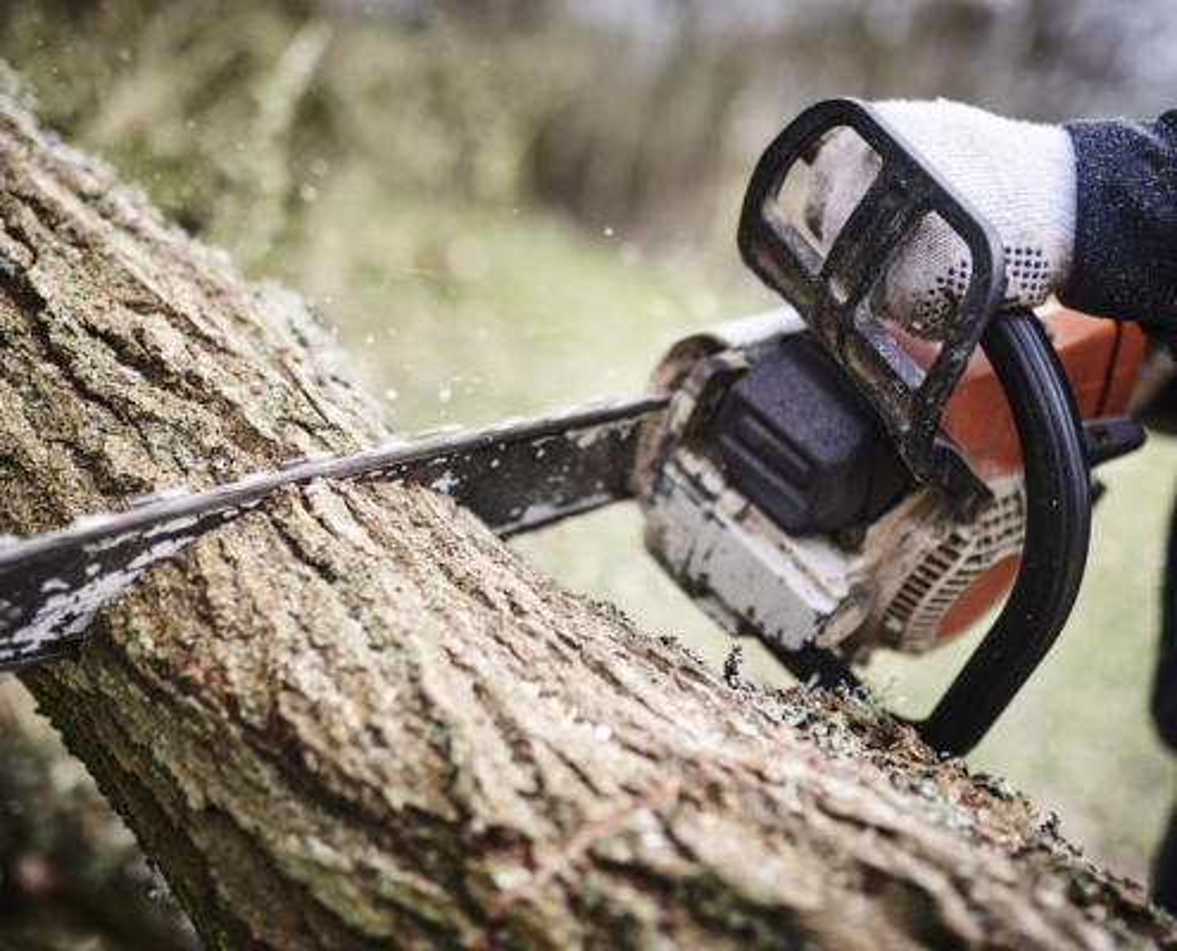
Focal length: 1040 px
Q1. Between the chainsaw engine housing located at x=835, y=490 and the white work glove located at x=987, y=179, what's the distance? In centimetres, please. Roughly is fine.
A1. 16

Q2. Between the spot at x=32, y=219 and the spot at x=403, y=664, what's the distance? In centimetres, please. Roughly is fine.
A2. 35

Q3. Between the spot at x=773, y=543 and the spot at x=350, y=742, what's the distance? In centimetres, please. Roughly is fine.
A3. 25

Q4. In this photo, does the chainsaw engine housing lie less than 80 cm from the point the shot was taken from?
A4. yes

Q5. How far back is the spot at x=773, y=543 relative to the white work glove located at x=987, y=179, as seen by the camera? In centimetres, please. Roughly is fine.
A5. 8

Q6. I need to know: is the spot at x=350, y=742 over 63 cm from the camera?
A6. no

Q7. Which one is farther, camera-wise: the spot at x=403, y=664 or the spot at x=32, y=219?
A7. spot at x=32, y=219

